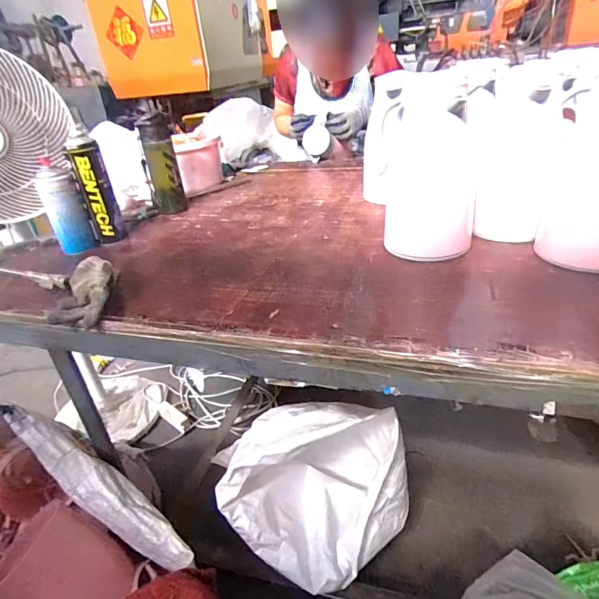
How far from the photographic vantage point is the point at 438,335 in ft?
1.558

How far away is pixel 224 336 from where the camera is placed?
518mm

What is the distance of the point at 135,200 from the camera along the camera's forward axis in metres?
1.035

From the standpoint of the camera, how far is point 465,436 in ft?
3.620

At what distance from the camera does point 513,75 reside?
75.9 centimetres

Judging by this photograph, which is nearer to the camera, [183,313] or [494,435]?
[183,313]

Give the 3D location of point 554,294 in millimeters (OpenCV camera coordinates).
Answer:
(337, -6, 536)

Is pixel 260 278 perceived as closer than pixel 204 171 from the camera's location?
Yes

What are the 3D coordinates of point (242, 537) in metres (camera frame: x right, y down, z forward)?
(-0.105, 0.441, 0.753)

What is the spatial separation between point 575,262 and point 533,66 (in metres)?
0.418

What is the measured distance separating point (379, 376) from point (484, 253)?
312 mm

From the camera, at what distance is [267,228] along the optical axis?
33.61 inches

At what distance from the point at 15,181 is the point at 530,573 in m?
1.282

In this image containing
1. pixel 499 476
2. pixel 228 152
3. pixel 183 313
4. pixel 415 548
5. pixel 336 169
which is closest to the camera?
pixel 183 313

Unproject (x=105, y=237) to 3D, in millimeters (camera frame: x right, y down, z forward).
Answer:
(-409, -131, 856)

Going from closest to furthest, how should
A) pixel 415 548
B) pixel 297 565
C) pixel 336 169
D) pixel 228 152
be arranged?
pixel 297 565
pixel 415 548
pixel 336 169
pixel 228 152

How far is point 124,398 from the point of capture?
1.406 m

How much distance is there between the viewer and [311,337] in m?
0.492

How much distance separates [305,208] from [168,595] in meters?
0.754

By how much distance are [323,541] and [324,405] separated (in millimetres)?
276

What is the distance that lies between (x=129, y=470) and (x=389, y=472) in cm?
57.9

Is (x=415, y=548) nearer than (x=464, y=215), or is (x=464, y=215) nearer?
(x=464, y=215)

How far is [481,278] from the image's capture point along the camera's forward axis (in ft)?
1.904
